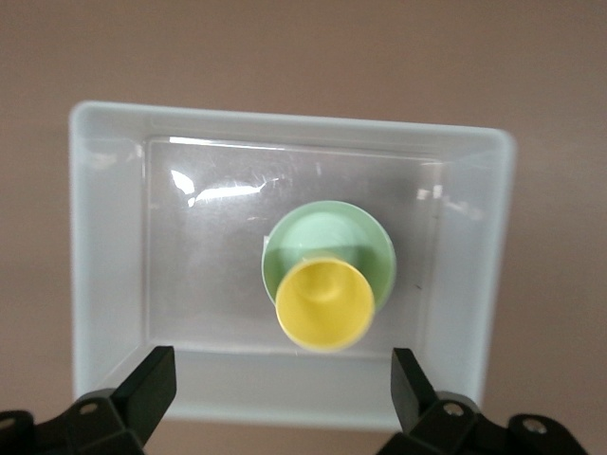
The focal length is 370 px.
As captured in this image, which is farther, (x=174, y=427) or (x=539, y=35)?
(x=174, y=427)

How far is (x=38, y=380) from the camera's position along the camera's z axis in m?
0.386

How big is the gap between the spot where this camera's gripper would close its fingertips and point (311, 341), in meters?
0.134

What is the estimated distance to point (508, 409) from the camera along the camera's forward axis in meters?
0.401

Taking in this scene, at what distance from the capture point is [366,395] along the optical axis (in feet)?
1.080

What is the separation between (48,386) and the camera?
15.23 inches

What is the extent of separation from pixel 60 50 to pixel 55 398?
0.354 m

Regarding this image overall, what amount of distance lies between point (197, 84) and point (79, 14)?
0.411 ft

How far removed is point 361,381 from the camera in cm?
35.2

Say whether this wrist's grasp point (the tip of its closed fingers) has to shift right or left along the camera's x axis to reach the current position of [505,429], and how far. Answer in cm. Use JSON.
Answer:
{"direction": "right", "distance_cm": 6.6}

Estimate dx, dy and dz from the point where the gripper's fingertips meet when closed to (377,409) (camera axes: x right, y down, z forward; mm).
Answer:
(70, 90, 147)

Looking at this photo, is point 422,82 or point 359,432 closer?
point 422,82

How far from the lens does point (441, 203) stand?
367 mm

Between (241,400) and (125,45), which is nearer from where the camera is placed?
(241,400)

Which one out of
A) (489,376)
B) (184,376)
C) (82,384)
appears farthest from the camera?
(489,376)

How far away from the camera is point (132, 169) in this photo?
1.107 ft

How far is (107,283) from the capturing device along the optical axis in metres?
0.311

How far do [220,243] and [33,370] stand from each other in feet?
0.794

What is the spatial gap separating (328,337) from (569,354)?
0.938 ft

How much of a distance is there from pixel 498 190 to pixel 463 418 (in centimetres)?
22.1

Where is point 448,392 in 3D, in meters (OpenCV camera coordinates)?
(0.123, 0.141, 0.318)

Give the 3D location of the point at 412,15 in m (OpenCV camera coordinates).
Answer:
(0.101, -0.206, 0.347)

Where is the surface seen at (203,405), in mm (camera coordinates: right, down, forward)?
(-84, 142, 298)

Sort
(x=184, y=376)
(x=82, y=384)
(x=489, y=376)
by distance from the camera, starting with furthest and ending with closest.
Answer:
(x=489, y=376) → (x=184, y=376) → (x=82, y=384)

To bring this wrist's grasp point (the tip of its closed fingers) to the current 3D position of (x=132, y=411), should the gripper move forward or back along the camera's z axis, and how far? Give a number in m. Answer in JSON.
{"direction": "back", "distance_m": 0.048}

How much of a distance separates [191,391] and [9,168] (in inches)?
11.05

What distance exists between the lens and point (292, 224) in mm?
370
